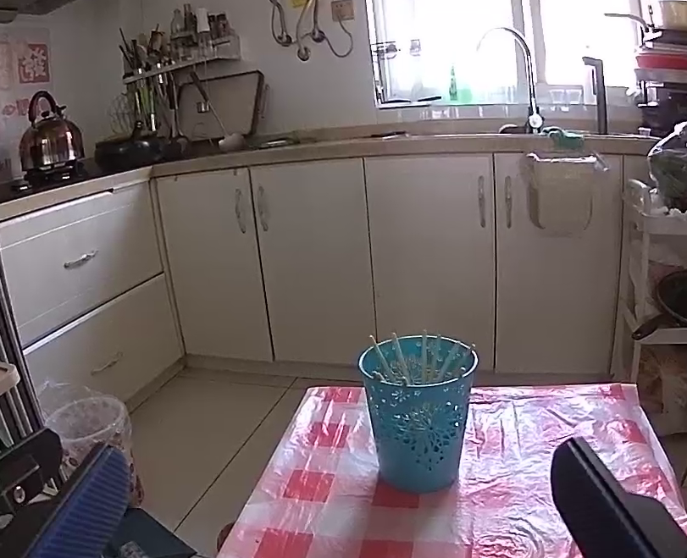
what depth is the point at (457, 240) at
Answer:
The camera is 1.498m from the point at (457, 240).
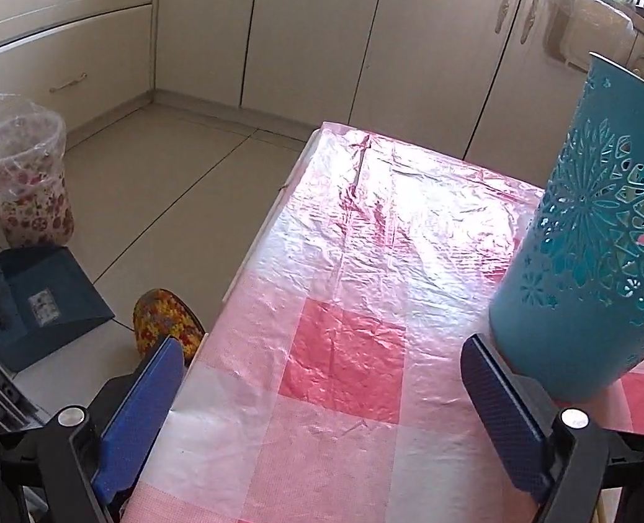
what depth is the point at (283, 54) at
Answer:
The camera is 1.045m from the point at (283, 54).
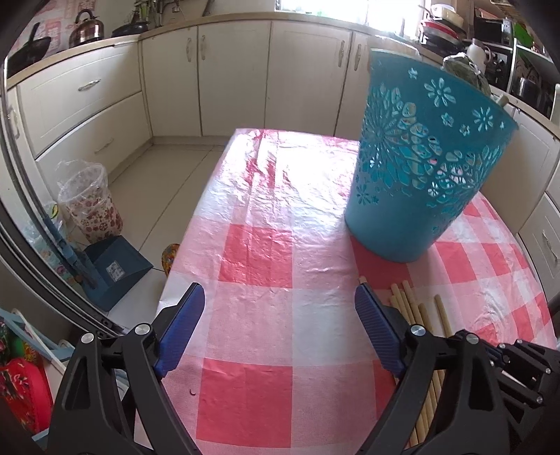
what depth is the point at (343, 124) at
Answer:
The camera is 1.007m from the point at (343, 124).
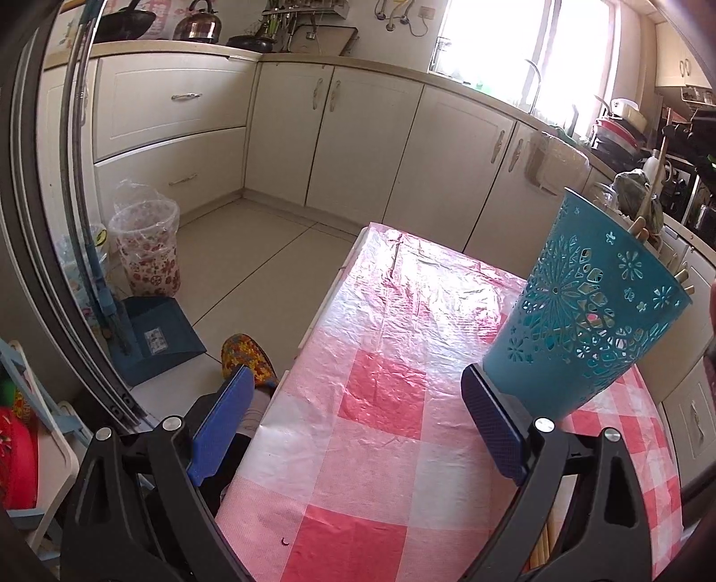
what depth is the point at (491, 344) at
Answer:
The camera is 0.242m from the point at (491, 344).
